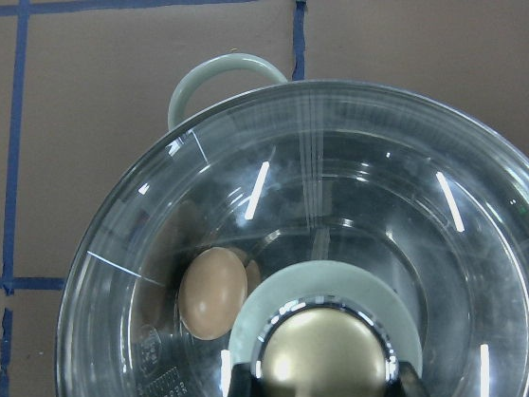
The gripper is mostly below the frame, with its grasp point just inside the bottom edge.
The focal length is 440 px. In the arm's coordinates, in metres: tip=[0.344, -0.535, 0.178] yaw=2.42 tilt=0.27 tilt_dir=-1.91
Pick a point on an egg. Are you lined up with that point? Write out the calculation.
Egg: at (211, 298)
Where the gripper would land: (320, 387)
Offset right in the picture ≈ -0.069 m
Offset up in the picture ≈ 0.031 m
Picture right, in the arm's axes = (cos(yaw), sin(yaw)) = (cos(2.42), sin(2.42)) = (-0.751, 0.661)
Picture up, in the arm's axes = (-sin(yaw), cos(yaw)) = (-0.661, -0.751)
Move = offset right × picture right + offset up × picture up = -0.069 × (-0.751, 0.661) + 0.031 × (-0.661, -0.751) = (0.031, -0.069) m
New position = tip + move = (0.344, -0.535) + (0.031, -0.069) = (0.375, -0.604) m
Length of the move = √(0.031² + (-0.069)²) = 0.076 m
Lined up (within 0.02 m)? 0.076 ≥ 0.02, so no
